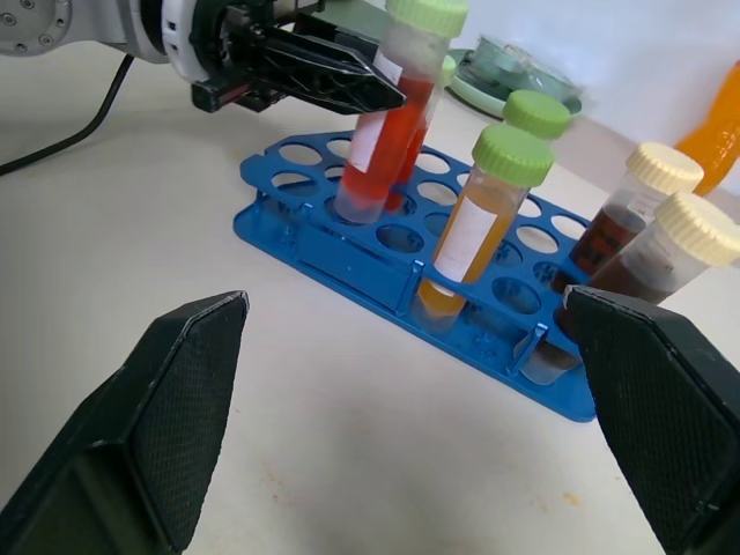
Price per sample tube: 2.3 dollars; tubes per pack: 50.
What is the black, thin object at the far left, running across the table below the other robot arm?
A cable
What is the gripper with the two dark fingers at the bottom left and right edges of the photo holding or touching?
It isn't holding anything; its fingers are open.
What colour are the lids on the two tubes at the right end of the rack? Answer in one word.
Cream
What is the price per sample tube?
2.3 dollars
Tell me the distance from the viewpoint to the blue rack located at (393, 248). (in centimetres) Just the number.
25.5
